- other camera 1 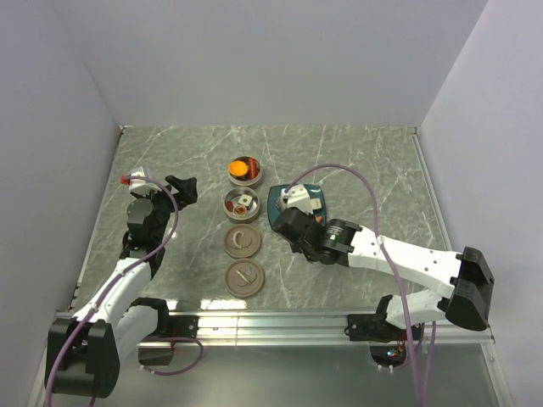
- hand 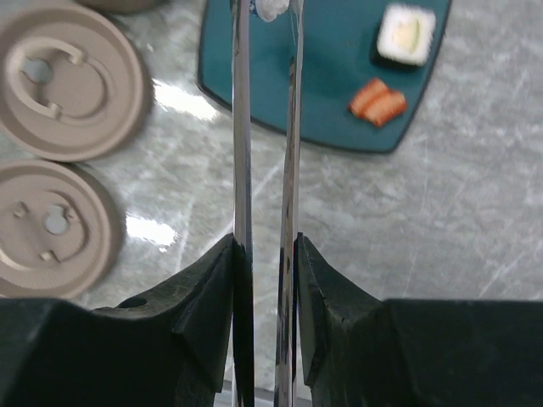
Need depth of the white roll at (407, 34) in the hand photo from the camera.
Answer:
251 millimetres
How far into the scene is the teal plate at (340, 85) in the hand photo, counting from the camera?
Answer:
273 millimetres
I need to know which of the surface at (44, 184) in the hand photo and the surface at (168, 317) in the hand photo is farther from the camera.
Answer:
the surface at (44, 184) in the hand photo
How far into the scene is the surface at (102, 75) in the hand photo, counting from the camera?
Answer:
253 millimetres
